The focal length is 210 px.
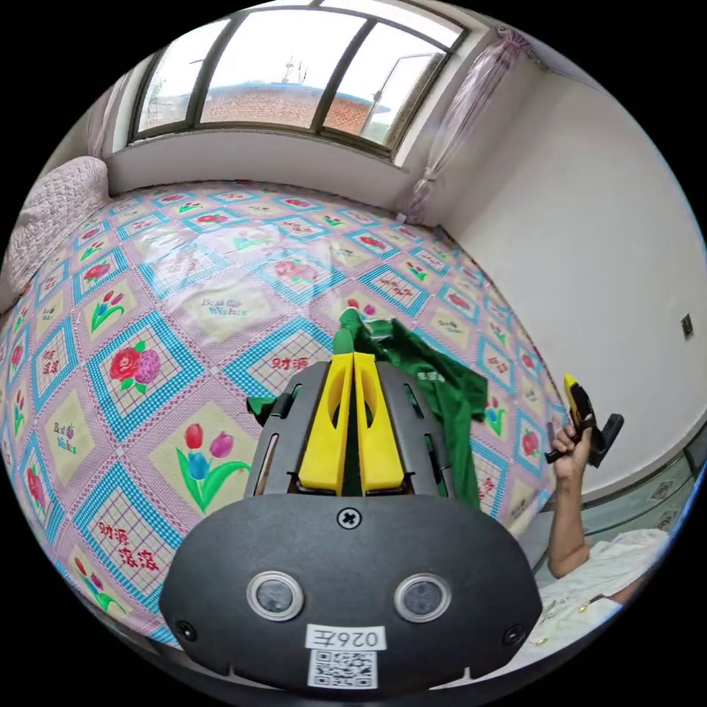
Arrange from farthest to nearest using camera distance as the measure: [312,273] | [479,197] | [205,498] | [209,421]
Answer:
[479,197] > [312,273] > [209,421] > [205,498]

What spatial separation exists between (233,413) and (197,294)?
316 mm

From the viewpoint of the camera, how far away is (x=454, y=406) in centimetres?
48.6

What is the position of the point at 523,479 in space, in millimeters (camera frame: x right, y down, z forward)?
(525, 378, 453)

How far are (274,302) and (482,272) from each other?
4.511ft

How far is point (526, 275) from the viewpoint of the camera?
0.912 m

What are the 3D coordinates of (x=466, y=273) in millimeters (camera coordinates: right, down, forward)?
(695, -541, 1135)

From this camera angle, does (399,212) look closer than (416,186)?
No

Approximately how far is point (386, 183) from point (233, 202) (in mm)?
1022

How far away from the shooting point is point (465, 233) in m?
1.267

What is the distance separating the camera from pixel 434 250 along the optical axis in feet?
3.731

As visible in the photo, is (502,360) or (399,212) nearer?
(502,360)

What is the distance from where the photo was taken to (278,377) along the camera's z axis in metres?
0.378

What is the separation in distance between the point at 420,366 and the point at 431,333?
0.190 m

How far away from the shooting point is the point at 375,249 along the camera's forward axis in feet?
2.723

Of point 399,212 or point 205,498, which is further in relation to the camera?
point 399,212

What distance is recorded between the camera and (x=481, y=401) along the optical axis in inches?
20.84

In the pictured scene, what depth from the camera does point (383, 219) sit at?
115.4 cm

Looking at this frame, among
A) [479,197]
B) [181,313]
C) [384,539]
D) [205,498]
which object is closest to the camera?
[384,539]

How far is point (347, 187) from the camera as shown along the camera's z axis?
1.126m

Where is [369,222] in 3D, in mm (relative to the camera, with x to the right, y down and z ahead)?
(72, -782, 1029)

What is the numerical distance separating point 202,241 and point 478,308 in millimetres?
1184

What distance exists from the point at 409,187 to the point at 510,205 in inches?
28.32
